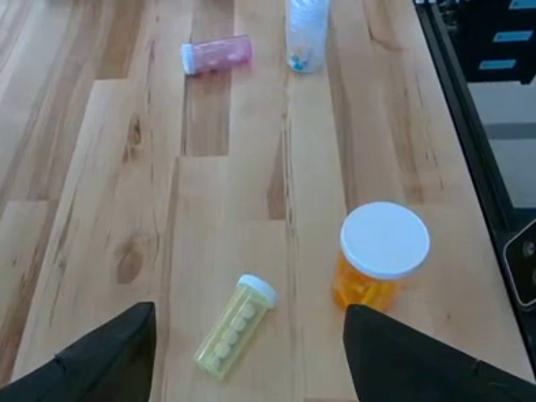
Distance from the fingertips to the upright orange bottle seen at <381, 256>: 5.5 inches.
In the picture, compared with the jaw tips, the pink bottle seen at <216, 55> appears higher.
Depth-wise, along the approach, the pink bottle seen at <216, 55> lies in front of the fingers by 13.5 inches.
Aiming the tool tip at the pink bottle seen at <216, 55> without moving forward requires 0.5 inches to the left and 3.3 inches up.
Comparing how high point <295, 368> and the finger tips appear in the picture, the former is lower.
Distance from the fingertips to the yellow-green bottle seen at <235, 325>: 7.0 inches.
